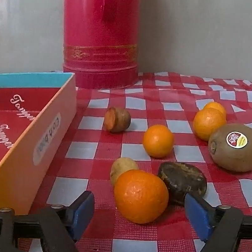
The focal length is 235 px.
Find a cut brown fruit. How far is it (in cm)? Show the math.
Location: (117, 119)
Edge pixels: (104, 118), (130, 121)
Apparent size = sqrt((130 - 104)^2 + (121 - 118)^2) = 26 px
Real size: about 3.1 cm
Distance = focal length * real size / apparent size = 235 * 3.1 / 26 = 28.0 cm
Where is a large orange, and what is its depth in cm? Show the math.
Location: (140, 196)
Edge pixels: (114, 196), (169, 196)
Apparent size = 169 - 114 = 55 px
Real size: about 3.6 cm
Distance = focal length * real size / apparent size = 235 * 3.6 / 55 = 15.4 cm
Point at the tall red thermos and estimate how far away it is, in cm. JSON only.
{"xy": [104, 4], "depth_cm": 30.6}
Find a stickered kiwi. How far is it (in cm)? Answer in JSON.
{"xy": [237, 147], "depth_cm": 19.4}
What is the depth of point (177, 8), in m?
0.46
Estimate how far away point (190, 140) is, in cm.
26.7
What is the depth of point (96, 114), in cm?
31.0
